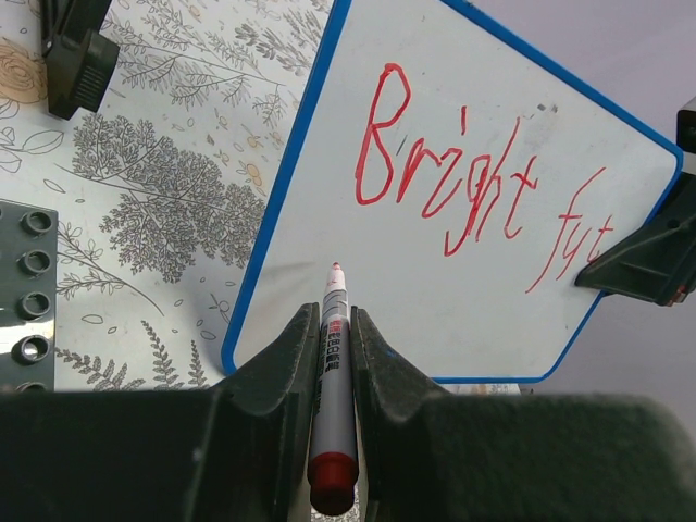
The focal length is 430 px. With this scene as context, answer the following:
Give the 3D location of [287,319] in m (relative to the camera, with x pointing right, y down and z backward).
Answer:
(-0.028, 0.029, -0.231)

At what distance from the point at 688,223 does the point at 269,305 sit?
0.320m

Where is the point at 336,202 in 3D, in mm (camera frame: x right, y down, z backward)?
(-1, -31, -211)

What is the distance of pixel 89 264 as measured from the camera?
7.19 inches

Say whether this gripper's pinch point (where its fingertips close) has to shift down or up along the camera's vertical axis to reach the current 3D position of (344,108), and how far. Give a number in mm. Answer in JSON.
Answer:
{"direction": "up", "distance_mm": 88}

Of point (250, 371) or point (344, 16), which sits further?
point (344, 16)

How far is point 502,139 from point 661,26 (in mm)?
639

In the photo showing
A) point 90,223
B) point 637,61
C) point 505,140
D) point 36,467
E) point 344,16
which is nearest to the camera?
point 36,467

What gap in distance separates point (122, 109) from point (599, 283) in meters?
0.352

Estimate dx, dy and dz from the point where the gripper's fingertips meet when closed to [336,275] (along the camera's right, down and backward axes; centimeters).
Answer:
(0.0, -1.3, -3.8)

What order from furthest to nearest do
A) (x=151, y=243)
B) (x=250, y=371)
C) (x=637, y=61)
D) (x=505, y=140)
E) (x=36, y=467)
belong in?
(x=637, y=61), (x=505, y=140), (x=151, y=243), (x=250, y=371), (x=36, y=467)

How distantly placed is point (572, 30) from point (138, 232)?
2.590 feet

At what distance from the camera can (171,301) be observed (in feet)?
0.693

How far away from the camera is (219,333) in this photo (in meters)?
0.230

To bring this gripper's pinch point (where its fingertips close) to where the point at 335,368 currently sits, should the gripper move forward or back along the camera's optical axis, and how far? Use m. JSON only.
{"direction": "back", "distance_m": 0.041}

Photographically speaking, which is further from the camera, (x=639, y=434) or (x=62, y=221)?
(x=62, y=221)

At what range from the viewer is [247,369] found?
0.090 m

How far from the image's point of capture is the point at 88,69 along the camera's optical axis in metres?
0.174

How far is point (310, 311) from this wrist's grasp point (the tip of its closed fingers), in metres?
0.016

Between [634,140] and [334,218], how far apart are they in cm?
22.3

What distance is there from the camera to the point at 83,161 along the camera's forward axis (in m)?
0.194

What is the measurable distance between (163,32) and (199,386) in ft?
0.702

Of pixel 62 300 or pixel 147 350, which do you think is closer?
pixel 62 300

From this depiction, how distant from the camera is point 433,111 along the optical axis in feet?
0.688

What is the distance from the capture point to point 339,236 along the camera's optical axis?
0.221m

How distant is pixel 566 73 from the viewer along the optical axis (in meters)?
0.230

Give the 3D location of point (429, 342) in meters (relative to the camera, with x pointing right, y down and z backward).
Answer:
(0.061, 0.052, -0.291)
